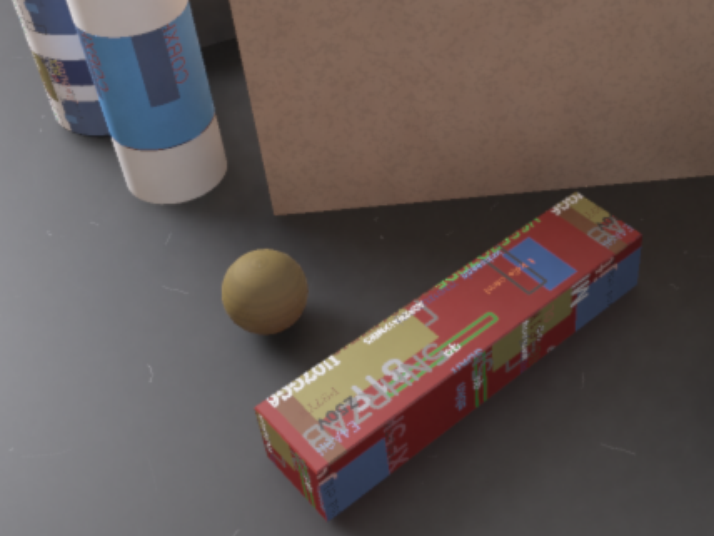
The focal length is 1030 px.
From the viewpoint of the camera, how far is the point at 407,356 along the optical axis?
18.53 inches

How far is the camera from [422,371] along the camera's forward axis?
464mm

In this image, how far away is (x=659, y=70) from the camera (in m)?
0.537

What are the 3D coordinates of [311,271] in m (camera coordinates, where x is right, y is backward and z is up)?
(-0.024, -0.569, -0.002)

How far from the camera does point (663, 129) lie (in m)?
0.565

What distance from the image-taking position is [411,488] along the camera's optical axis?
0.467 metres

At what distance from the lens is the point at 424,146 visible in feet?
1.871

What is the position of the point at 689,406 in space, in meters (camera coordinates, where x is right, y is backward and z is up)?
(0.156, -0.479, -0.066)

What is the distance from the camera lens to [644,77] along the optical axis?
1.771 feet

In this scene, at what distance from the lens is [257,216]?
605mm

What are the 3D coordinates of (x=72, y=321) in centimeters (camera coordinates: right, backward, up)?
(-14.7, -56.2, -2.7)

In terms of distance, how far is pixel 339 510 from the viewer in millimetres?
460
